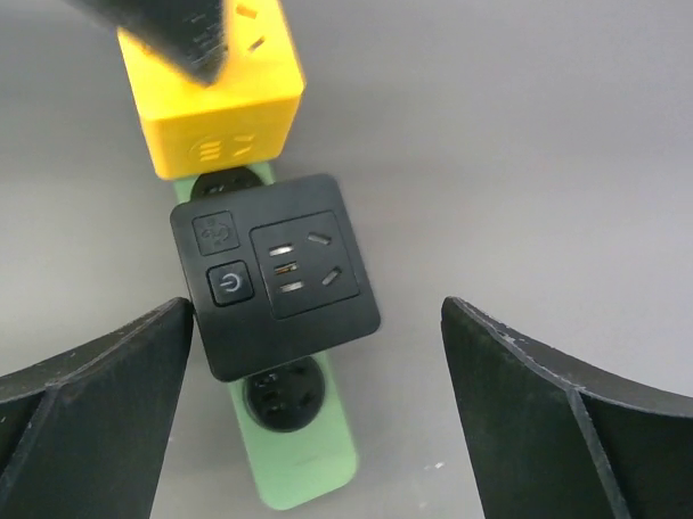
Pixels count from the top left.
The lateral offset of the yellow cube plug located at column 214, row 99 from the gripper fingertips is 3.5 centimetres left.
Seen from the camera, the green socket strip located at column 301, row 441 lies at a depth of 21.8 centimetres.
Seen from the wrist camera, the black cube plug located at column 274, row 274 is offset from the fingertips by 1.4 centimetres left.
Measured left/right from the fingertips, the green socket strip located at column 301, row 441 sits 0.9 centimetres left.
Along where the gripper points, the separation between its tips and the yellow cube plug located at column 214, row 99 is 5.8 centimetres.
Looking down the gripper's axis, the fingertips are behind the black cube plug located at column 274, row 274 by 0.6 centimetres.
